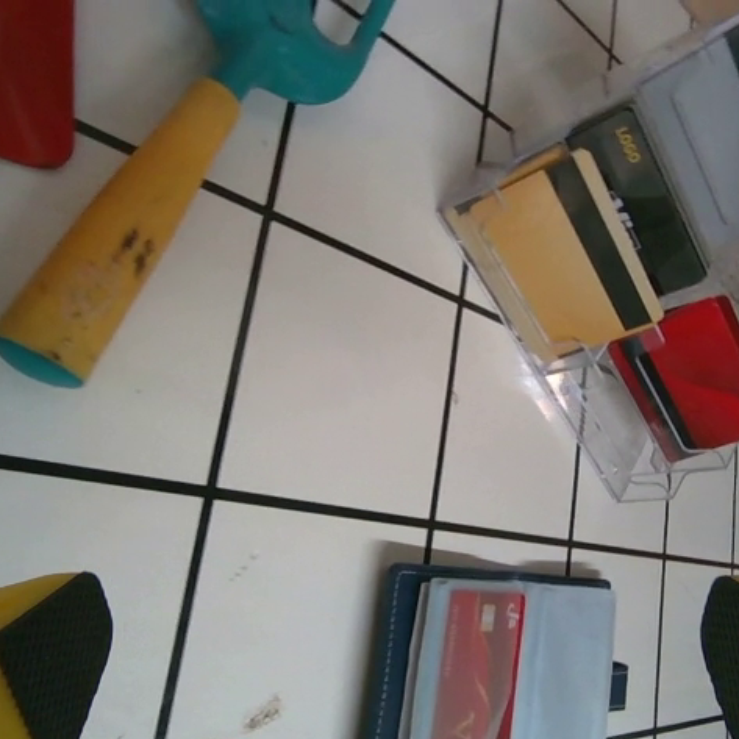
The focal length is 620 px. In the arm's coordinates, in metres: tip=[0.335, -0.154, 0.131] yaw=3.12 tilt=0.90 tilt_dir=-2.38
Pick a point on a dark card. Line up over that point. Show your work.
Dark card: at (635, 183)
Spot straight below the gripper: (136, 531)
Offset right in the image ~ 0.171 m
Offset up in the image ~ 0.135 m
Image right, in the arm's axes = (cos(yaw), sin(yaw)) = (cos(3.12), sin(3.12)) = (-1.000, 0.022)
Image up, in the arm's axes = (-sin(yaw), cos(yaw)) = (-0.022, -1.000)
Move = offset right * image right + offset up * image up = 0.171 * (-1.000, 0.022) + 0.135 * (-0.022, -1.000) = (-0.174, -0.131) m
Goal = tip + move = (0.335, -0.154) + (-0.174, -0.131) = (0.161, -0.285) m
Distance to move = sqrt((-0.174)**2 + (-0.131)**2) = 0.218 m
Lined up already (within 0.02 m)? 0.218 >= 0.02, so no
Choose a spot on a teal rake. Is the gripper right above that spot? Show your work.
Teal rake: at (135, 203)
Spot straight below the gripper: (136, 531)
Offset right in the image ~ -0.013 m
Offset up in the image ~ 0.091 m
Image right, in the arm's axes = (cos(yaw), sin(yaw)) = (cos(3.12), sin(3.12)) = (-1.000, 0.022)
Image up, in the arm's axes = (-sin(yaw), cos(yaw)) = (-0.022, -1.000)
Move = offset right * image right + offset up * image up = -0.013 * (-1.000, 0.022) + 0.091 * (-0.022, -1.000) = (0.011, -0.091) m
Goal = tip + move = (0.335, -0.154) + (0.011, -0.091) = (0.346, -0.245) m
Distance to move = sqrt(0.011**2 + (-0.091)**2) = 0.092 m
Lined up (within 0.02 m)? 0.092 >= 0.02, so no
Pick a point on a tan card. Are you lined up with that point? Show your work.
Tan card: at (564, 250)
Spot straight below the gripper: (136, 531)
Offset right in the image ~ 0.157 m
Offset up in the image ~ 0.109 m
Image right, in the arm's axes = (cos(yaw), sin(yaw)) = (cos(3.12), sin(3.12)) = (-1.000, 0.022)
Image up, in the arm's axes = (-sin(yaw), cos(yaw)) = (-0.022, -1.000)
Move = offset right * image right + offset up * image up = 0.157 * (-1.000, 0.022) + 0.109 * (-0.022, -1.000) = (-0.159, -0.106) m
Goal = tip + move = (0.335, -0.154) + (-0.159, -0.106) = (0.176, -0.260) m
Distance to move = sqrt((-0.159)**2 + (-0.106)**2) = 0.191 m
Lined up (within 0.02 m)? 0.191 >= 0.02, so no
